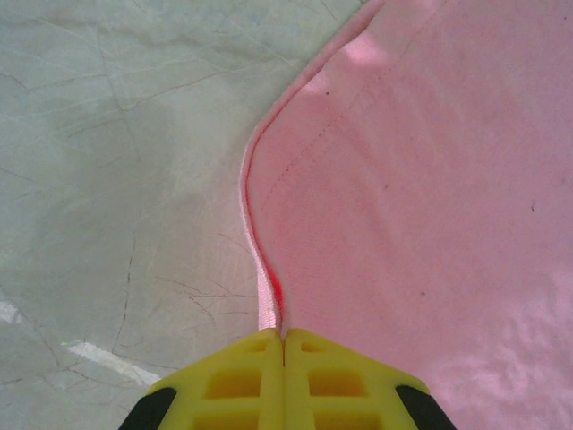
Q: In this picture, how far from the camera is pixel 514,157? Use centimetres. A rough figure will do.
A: about 18 cm
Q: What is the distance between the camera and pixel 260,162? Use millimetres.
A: about 124 mm
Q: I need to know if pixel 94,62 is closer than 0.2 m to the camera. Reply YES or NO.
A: YES
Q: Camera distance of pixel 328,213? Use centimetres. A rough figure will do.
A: about 14 cm
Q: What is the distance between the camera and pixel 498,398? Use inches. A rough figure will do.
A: about 8 in
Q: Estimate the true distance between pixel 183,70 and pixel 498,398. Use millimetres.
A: about 245 mm
